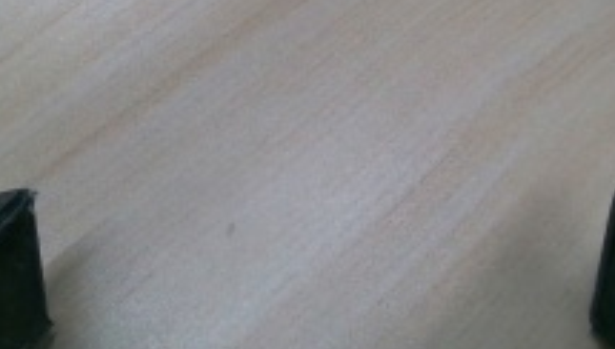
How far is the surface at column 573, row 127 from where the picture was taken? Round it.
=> About 0.12 metres
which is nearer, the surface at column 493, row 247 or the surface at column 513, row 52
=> The surface at column 493, row 247
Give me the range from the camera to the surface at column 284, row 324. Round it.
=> About 0.10 metres
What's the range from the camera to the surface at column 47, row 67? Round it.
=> About 0.12 metres
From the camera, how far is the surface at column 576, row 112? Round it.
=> About 0.13 metres
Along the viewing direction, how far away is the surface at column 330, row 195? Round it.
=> About 0.11 metres
